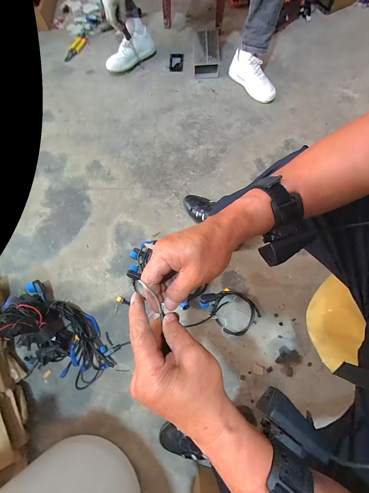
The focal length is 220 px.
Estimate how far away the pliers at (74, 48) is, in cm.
106.2
